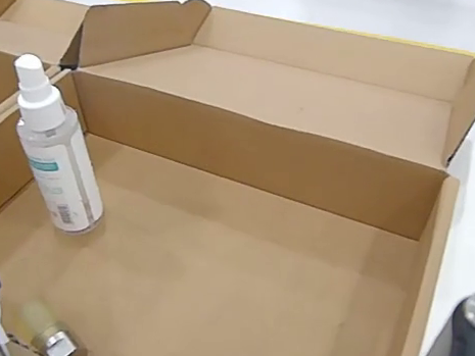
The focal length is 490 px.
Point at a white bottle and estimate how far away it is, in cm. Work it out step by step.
Location: (49, 131)
Edge pixels: (25, 153), (83, 133)
Apparent span = √((83 − 25)² + (153 − 133)²) = 61 px
Actual span ≈ 4.0 cm
Distance = focal length × actual span ÷ apparent span = 490 × 4.0 ÷ 61 = 32.1 cm
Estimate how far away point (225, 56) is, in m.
0.554
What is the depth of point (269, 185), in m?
0.404
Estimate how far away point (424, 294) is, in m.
0.251
